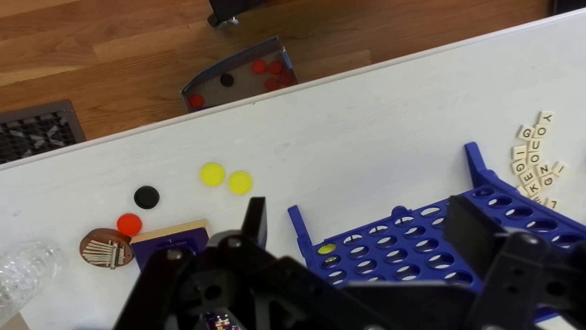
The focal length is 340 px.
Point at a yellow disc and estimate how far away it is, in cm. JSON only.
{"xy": [327, 249], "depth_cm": 42.8}
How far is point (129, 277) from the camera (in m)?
0.49
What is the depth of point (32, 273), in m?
0.42
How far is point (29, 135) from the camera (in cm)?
108.9
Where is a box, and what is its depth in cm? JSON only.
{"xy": [213, 94], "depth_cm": 83.0}
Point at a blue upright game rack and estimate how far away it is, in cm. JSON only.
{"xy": [398, 252], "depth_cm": 36.5}
